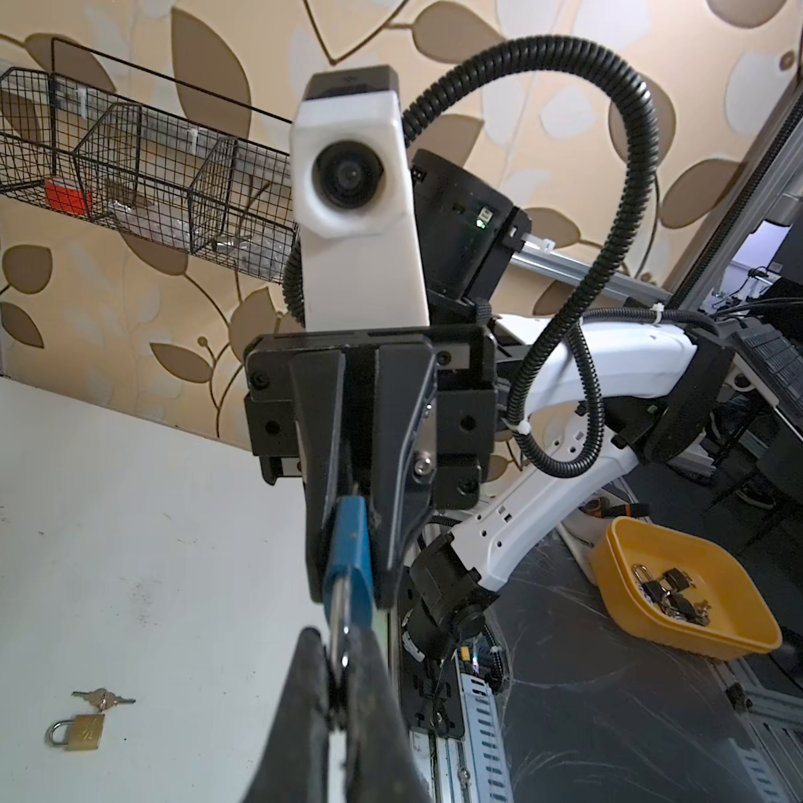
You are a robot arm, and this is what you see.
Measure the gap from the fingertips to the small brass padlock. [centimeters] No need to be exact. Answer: 44 centimeters
